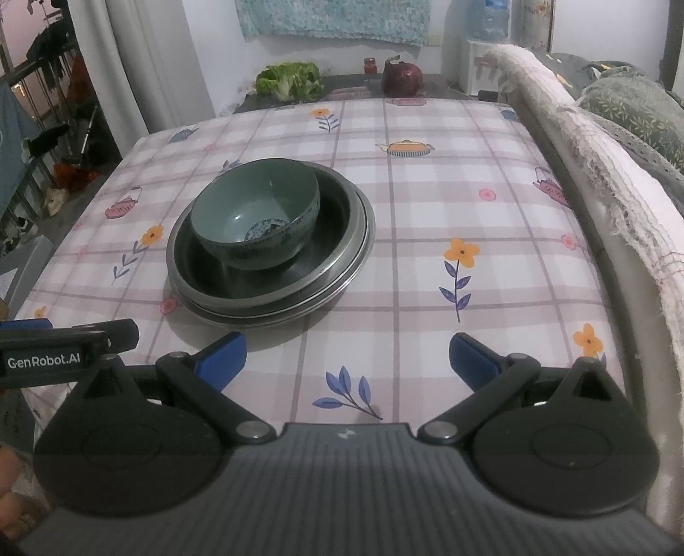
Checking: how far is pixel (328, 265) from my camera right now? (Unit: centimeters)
22.3 centimeters

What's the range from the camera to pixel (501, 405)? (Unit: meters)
0.063 meters

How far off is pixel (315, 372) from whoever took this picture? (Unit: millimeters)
232 millimeters

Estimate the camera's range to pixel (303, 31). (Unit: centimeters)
167.4 centimeters

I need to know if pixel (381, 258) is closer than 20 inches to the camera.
yes

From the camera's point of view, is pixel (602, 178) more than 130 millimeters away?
yes

